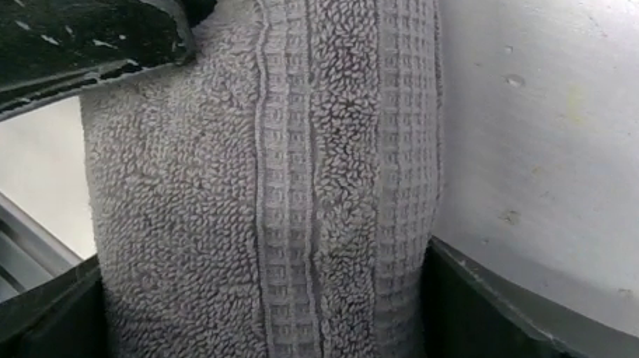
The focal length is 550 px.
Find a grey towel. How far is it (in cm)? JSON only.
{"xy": [264, 178], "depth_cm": 10.4}
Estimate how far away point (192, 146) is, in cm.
10.6
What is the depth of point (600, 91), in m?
0.127
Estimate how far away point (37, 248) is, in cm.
28.6
